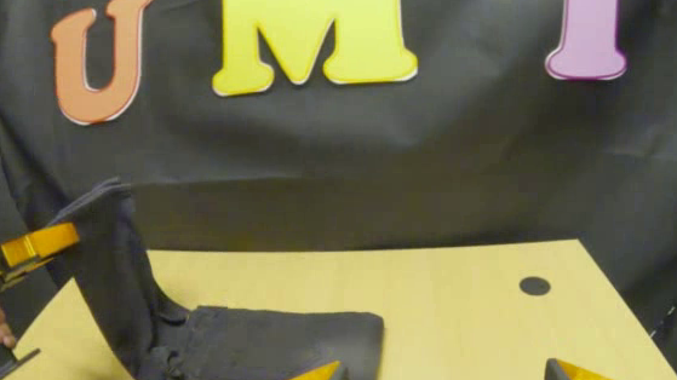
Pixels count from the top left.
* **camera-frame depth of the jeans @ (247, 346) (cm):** 49.0
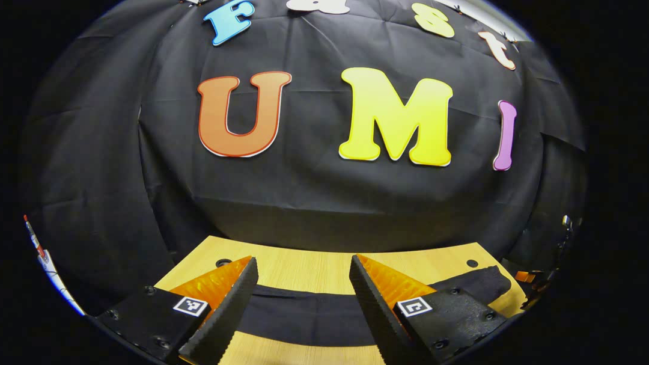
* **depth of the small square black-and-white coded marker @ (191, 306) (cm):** 5.3
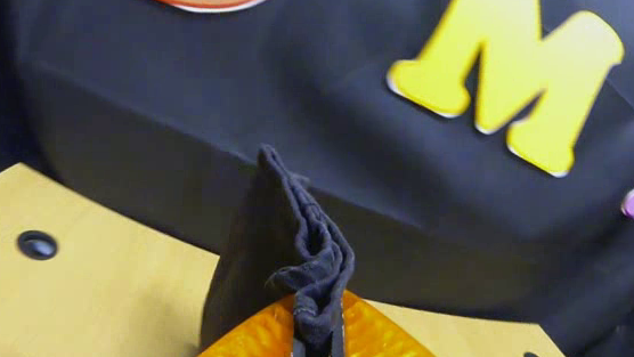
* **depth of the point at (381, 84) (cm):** 38.2
